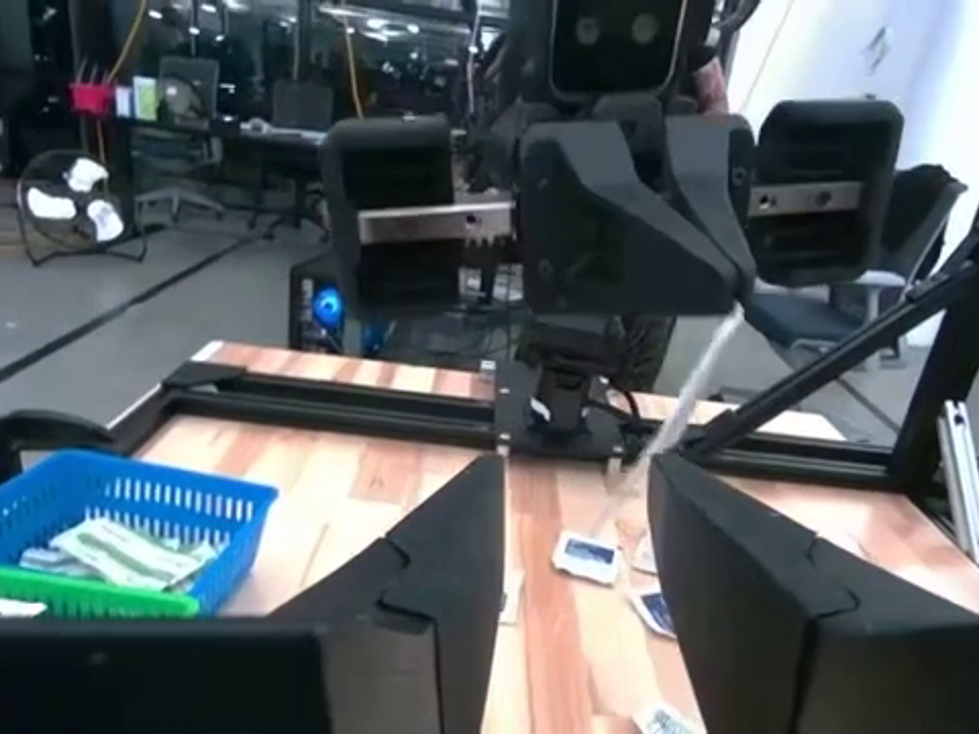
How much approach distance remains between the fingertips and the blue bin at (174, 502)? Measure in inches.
The approach depth from the fingertips to the blue bin at (174, 502) is about 11.1 inches.
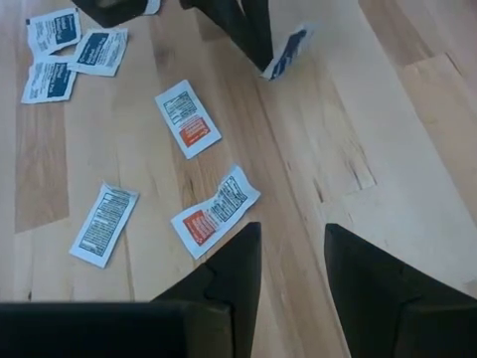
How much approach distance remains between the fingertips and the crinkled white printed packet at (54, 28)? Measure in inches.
The approach depth from the fingertips to the crinkled white printed packet at (54, 28) is about 9.7 inches.
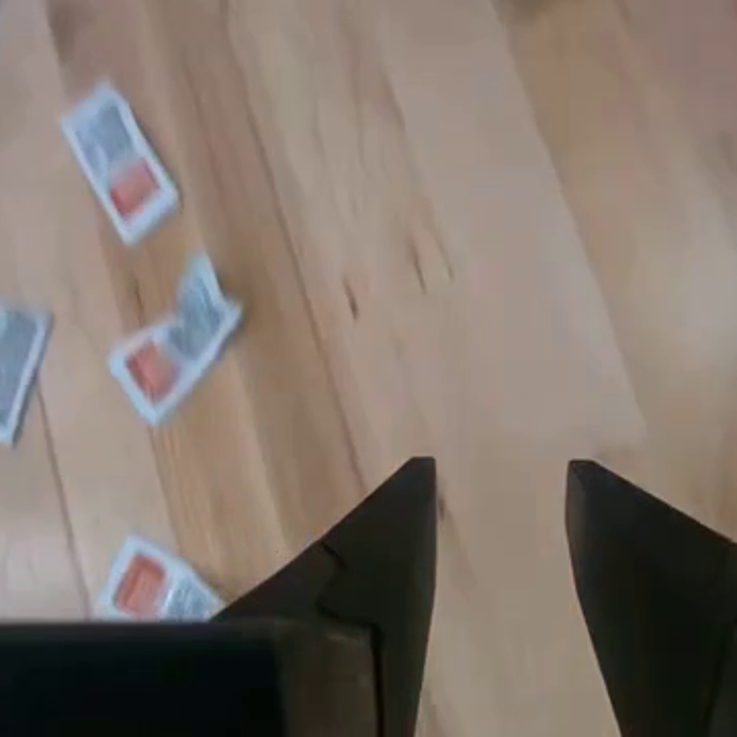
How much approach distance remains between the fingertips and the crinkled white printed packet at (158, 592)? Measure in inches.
The approach depth from the fingertips to the crinkled white printed packet at (158, 592) is about 4.1 inches.
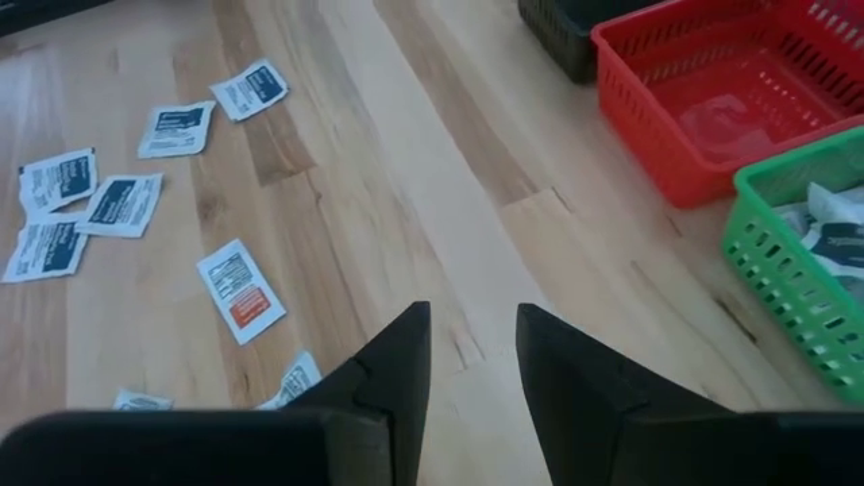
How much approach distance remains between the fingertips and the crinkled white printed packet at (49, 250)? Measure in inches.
The approach depth from the fingertips to the crinkled white printed packet at (49, 250) is about 6.7 inches.
